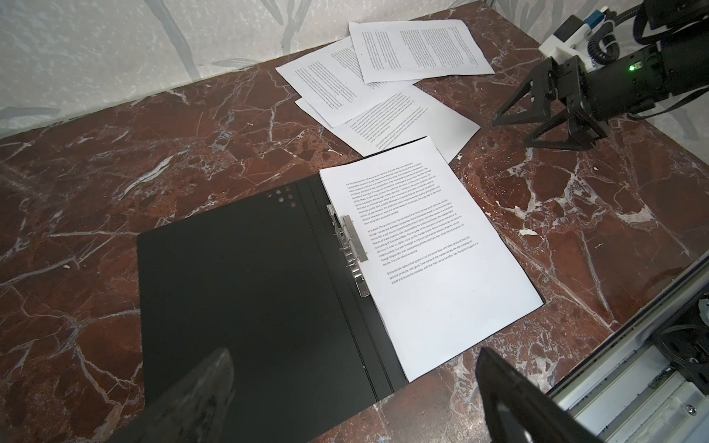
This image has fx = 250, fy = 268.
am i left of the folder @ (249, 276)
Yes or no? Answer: No
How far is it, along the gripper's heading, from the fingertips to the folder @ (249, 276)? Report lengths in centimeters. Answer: About 20.8 centimeters.
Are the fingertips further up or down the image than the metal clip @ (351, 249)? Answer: In the image, the fingertips appear further down.
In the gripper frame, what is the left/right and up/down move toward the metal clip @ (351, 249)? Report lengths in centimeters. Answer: It's 0.1 centimeters to the right and 10.4 centimeters down.
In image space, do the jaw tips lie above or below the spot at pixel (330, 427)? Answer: The jaw tips appear above the spot at pixel (330, 427) in the frame.
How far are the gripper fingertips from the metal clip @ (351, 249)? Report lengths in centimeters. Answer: Close to 25.8 centimeters.
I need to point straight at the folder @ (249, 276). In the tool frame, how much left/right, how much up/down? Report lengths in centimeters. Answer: To line the gripper up with the folder @ (249, 276) in its own frame, it should move 13.6 centimeters to the left and 12.5 centimeters down.
